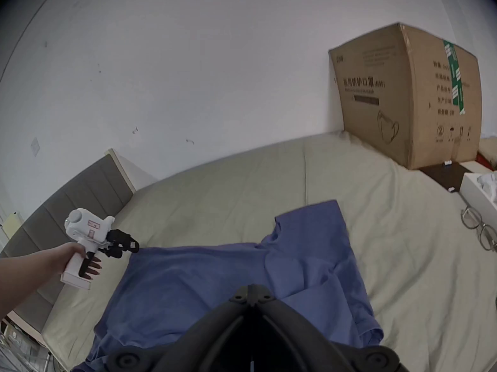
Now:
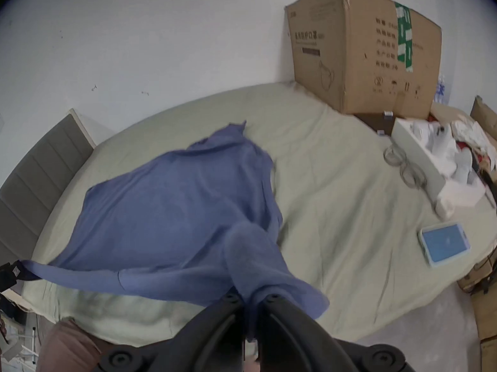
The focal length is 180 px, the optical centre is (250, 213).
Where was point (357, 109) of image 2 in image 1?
[422, 163]
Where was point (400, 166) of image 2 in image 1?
[476, 228]
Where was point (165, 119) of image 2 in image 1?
[215, 173]
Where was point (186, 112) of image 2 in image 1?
[238, 166]
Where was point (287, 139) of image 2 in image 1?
[372, 208]
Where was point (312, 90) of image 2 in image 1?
[369, 142]
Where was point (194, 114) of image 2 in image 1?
[249, 170]
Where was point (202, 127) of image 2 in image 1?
[265, 188]
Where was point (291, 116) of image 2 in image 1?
[364, 177]
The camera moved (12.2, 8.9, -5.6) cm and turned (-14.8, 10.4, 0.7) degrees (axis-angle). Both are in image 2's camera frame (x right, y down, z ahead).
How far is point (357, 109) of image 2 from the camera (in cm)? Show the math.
Match in image 1: (422, 163)
Lens distortion: too large to triangulate
Depth by eye ≈ 52.5 cm
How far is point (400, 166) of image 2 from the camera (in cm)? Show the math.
Match in image 1: (476, 228)
Lens distortion: too large to triangulate
Depth by eye ≈ 34.5 cm
